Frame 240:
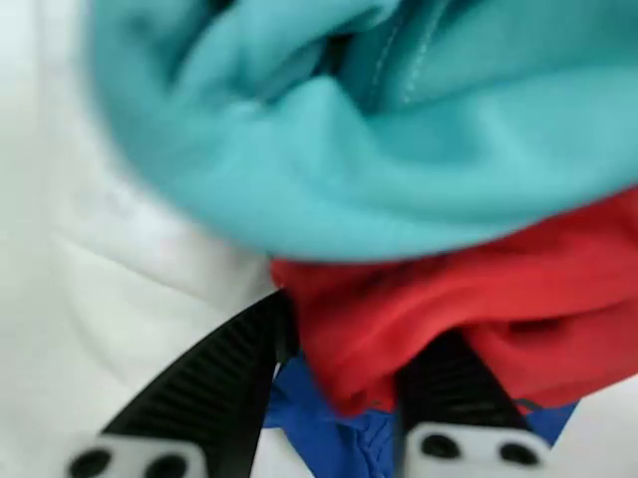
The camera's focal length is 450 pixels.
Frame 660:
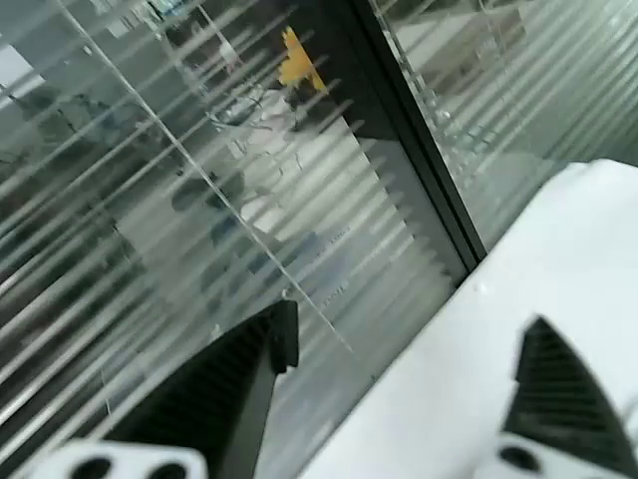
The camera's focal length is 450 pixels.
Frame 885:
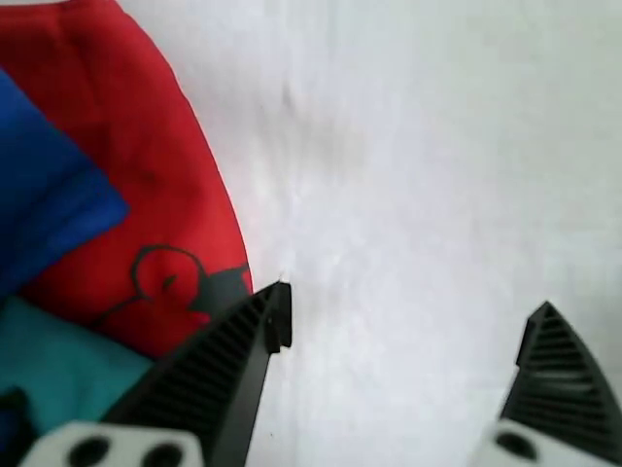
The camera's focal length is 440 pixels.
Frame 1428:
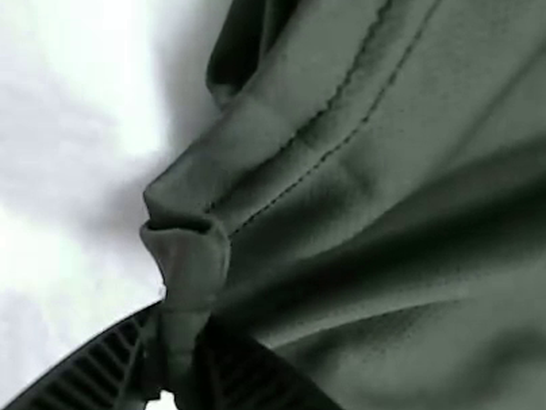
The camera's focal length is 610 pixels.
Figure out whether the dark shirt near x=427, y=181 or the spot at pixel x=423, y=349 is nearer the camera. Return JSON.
{"estimate": "dark shirt near x=427, y=181"}
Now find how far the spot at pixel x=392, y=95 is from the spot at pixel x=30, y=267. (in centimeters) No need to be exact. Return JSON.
{"estimate_cm": 8}
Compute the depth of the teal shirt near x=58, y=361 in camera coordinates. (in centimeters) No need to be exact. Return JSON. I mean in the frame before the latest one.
{"estimate_cm": 15}
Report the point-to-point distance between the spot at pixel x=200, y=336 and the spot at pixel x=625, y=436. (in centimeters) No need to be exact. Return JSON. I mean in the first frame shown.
{"estimate_cm": 18}
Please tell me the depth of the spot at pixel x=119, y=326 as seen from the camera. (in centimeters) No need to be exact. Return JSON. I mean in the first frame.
{"estimate_cm": 19}
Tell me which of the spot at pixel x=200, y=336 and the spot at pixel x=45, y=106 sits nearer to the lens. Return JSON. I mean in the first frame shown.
{"estimate": "spot at pixel x=45, y=106"}
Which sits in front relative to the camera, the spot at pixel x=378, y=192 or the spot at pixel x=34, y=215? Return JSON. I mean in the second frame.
{"estimate": "spot at pixel x=34, y=215"}
